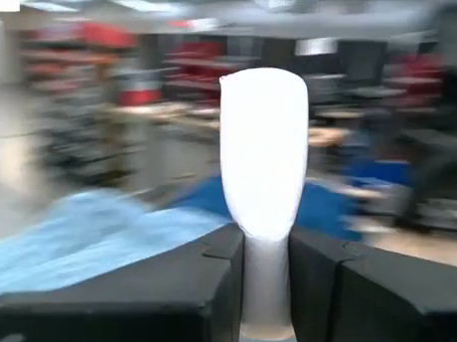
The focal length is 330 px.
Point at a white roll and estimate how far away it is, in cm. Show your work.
Pixel: (264, 92)
Endpoints: (264, 68), (264, 339)
Apparent size = 339 - 68 = 271 px
Actual size ~ 8.8 cm
Depth = focal length * actual size / apparent size = 330 * 8.8 / 271 = 10.7 cm
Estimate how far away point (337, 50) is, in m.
3.47
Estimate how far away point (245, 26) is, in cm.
399.1
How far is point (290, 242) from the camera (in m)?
0.10
